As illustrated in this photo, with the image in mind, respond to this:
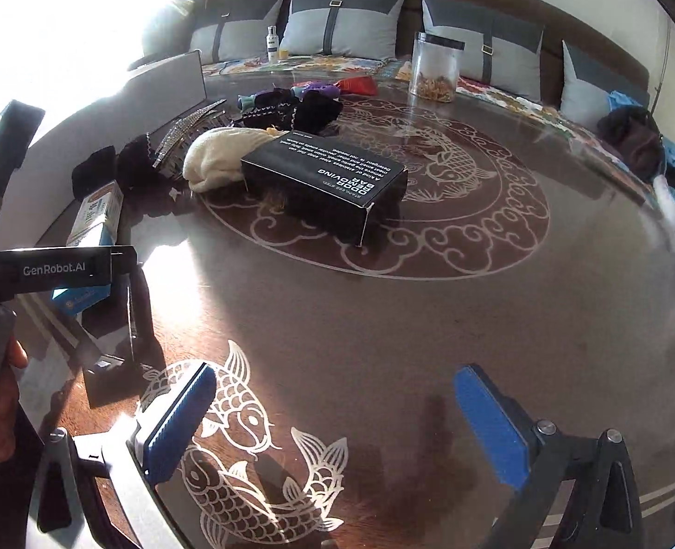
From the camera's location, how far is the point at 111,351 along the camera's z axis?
12.6 cm

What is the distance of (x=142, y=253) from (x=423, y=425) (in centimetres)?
21.1

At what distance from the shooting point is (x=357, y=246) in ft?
0.582

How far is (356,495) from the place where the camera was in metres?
0.092

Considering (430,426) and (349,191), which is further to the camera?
(349,191)

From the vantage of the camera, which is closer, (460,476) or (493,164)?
(460,476)

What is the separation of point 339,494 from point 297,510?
1.9 cm

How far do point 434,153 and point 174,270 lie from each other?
0.257 m

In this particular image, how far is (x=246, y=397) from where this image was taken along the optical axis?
11.9 centimetres

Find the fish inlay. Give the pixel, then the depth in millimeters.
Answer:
[245, 422], 112 millimeters

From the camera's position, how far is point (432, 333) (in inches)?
5.55

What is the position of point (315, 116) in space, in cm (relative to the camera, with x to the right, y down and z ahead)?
(-2.2, -15.6, 25.0)

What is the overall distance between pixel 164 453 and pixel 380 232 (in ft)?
0.554

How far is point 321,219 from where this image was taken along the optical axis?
0.587 feet

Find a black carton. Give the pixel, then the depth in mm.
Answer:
(329, 182), 162 mm

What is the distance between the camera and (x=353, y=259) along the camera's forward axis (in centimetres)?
17.1

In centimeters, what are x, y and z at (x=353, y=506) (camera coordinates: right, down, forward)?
(0.7, 9.5, 8.9)

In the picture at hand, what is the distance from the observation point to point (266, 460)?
0.101m
